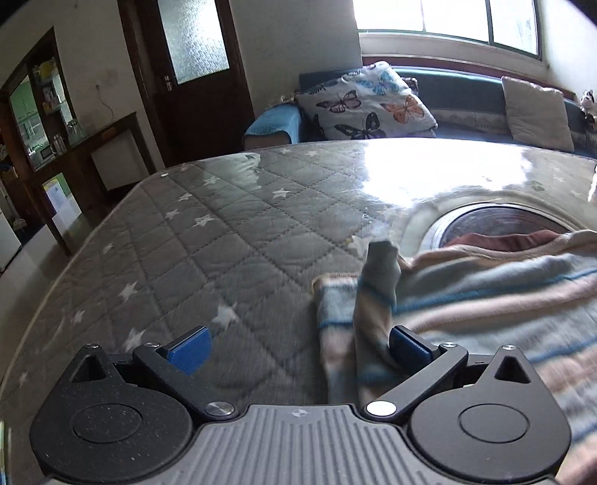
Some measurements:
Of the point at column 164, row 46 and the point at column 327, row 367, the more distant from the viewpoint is the point at column 164, row 46.
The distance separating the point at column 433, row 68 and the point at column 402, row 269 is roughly 2.16 meters.
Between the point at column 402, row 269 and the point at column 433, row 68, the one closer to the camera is the point at column 402, row 269.
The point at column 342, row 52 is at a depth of 1.38 meters.
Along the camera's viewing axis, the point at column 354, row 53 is 1.38 meters out.
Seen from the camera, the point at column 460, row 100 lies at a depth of 1.32 meters.
